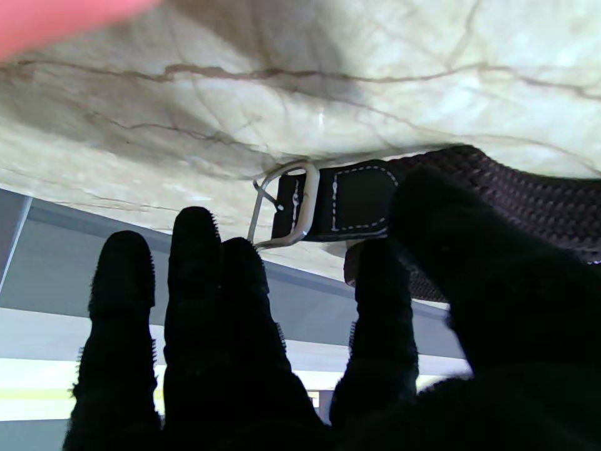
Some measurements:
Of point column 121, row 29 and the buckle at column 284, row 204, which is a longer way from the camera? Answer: buckle at column 284, row 204
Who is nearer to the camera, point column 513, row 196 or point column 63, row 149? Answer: point column 513, row 196
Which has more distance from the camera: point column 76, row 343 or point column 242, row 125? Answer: point column 76, row 343
